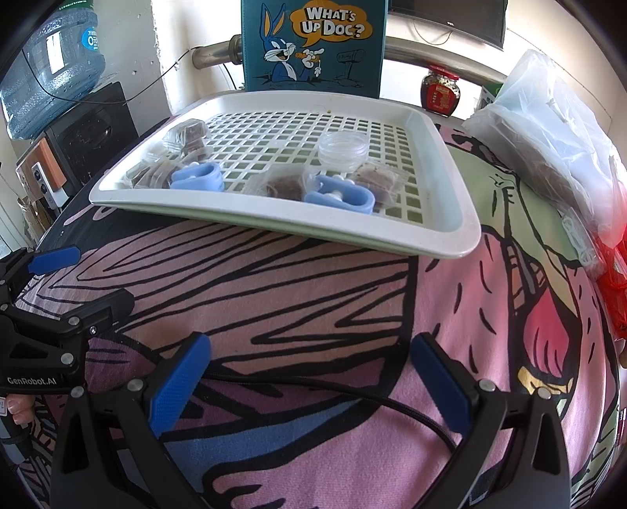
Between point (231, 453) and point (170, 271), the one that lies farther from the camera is point (170, 271).
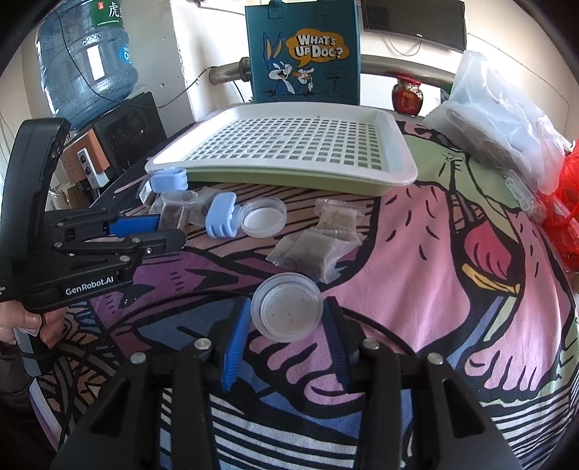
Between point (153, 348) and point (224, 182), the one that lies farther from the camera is point (224, 182).
